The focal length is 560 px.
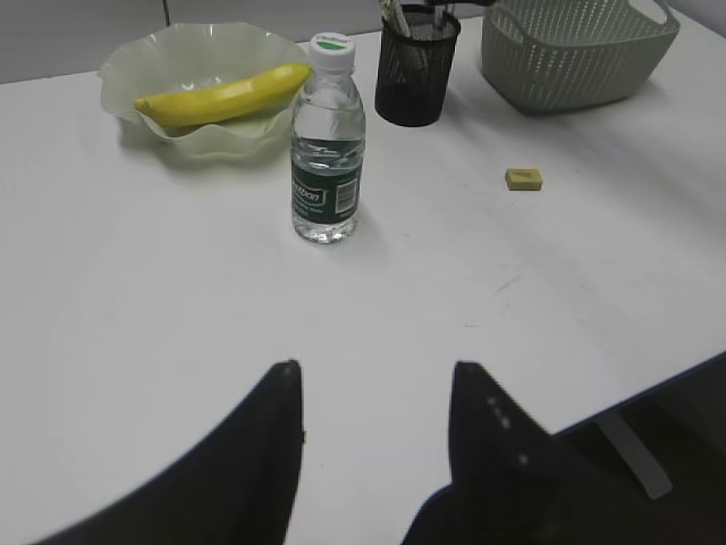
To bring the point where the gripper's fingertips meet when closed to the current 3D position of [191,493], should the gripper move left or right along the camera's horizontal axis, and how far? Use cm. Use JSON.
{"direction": "left", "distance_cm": 2.4}

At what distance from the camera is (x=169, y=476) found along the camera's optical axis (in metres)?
0.076

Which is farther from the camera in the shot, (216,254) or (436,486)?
(216,254)

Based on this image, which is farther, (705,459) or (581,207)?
(705,459)

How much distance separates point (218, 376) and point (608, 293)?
0.326 metres

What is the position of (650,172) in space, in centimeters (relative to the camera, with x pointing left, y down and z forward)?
(-30.7, -8.4, 60.2)

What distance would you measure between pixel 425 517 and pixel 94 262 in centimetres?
32.0

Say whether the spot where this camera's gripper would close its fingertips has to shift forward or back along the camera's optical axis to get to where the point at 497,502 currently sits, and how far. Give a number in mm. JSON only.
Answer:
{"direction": "back", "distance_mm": 38}

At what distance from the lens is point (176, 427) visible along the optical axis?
14.48 inches

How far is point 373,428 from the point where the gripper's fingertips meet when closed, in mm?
272

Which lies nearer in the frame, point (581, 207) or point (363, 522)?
point (363, 522)

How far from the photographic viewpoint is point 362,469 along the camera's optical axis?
14.10 inches

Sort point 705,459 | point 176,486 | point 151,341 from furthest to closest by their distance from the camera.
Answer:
1. point 705,459
2. point 151,341
3. point 176,486

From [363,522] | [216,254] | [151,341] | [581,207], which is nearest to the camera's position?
[363,522]

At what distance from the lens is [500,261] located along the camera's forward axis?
49.4 cm

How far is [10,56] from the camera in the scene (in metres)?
0.607

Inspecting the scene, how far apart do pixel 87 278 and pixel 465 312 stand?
303 mm

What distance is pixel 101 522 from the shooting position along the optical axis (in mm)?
65

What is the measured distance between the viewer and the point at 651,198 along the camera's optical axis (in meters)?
0.572

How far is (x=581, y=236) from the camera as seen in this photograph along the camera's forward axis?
0.524m

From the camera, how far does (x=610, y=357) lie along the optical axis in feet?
1.421

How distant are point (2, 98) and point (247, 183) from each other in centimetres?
29.8

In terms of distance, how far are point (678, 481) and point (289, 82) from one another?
3.599 ft

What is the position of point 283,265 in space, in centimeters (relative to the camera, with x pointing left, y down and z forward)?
(6.8, 1.2, 47.2)

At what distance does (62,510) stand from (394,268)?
287 mm

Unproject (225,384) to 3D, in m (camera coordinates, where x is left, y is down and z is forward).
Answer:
(0.097, 0.093, 0.392)

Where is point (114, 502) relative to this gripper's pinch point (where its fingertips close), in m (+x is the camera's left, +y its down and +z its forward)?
(0.148, 0.116, 0.209)
